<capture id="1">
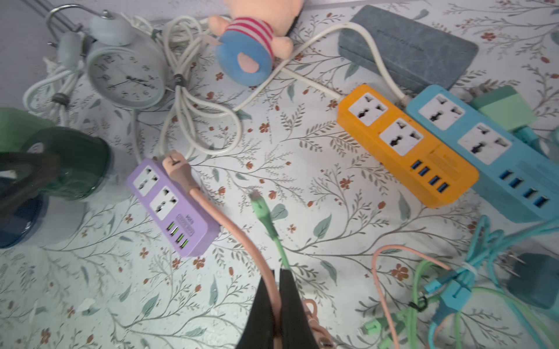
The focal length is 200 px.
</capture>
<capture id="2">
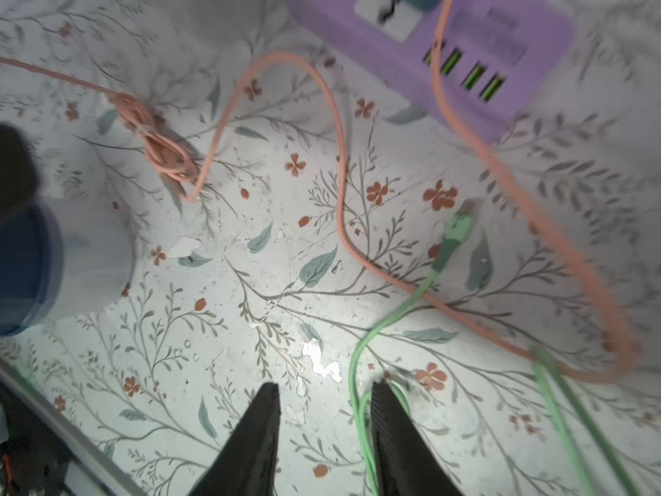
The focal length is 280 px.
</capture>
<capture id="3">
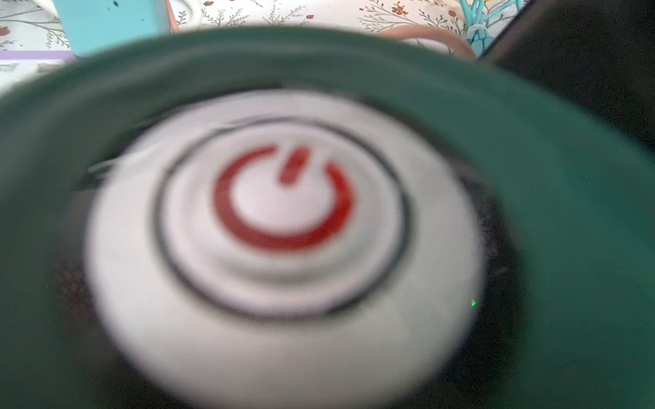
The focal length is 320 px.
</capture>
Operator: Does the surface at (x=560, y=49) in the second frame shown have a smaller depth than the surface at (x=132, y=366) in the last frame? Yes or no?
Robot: No.
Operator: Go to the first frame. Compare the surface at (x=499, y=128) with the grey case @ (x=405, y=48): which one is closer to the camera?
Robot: The surface at (x=499, y=128).
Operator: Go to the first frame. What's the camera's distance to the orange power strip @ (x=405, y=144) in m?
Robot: 0.221 m.
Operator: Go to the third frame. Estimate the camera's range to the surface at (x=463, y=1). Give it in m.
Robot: 0.282 m.
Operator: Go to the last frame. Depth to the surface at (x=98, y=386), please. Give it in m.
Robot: 0.071 m.
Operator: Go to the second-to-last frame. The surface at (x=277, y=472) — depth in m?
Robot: 0.188 m.
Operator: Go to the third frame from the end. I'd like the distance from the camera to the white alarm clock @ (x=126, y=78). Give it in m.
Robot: 0.318 m.
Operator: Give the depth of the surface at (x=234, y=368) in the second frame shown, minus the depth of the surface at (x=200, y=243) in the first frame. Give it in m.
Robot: -0.049 m.
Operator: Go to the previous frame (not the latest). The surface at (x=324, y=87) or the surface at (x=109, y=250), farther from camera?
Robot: The surface at (x=109, y=250).
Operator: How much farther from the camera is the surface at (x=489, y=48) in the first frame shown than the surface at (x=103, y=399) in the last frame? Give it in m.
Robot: 0.194 m.
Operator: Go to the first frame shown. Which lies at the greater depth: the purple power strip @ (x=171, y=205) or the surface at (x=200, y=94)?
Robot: The surface at (x=200, y=94).
